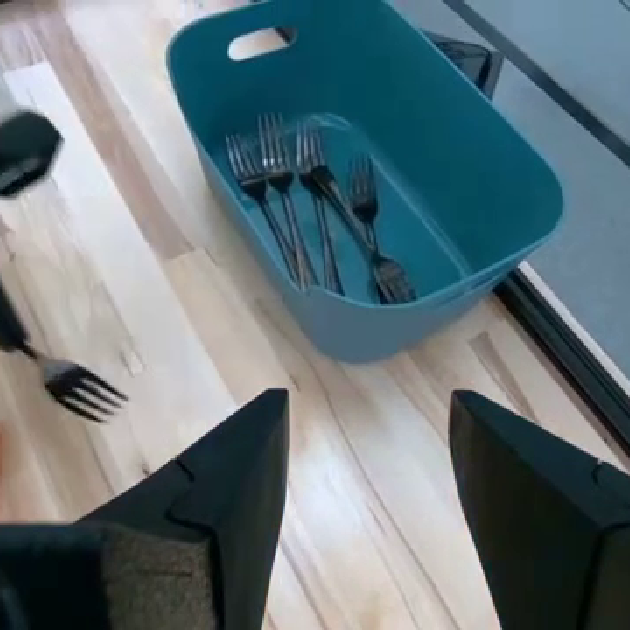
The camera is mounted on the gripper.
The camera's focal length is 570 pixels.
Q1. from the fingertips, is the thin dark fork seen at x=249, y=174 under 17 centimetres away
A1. no

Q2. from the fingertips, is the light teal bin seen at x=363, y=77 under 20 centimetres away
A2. no

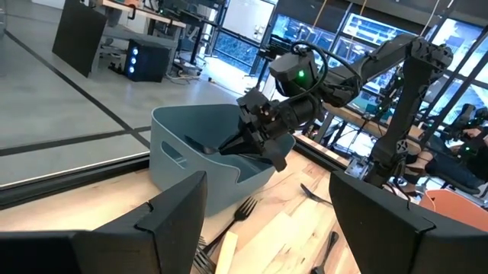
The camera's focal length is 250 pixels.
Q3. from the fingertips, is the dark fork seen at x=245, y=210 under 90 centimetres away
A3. yes

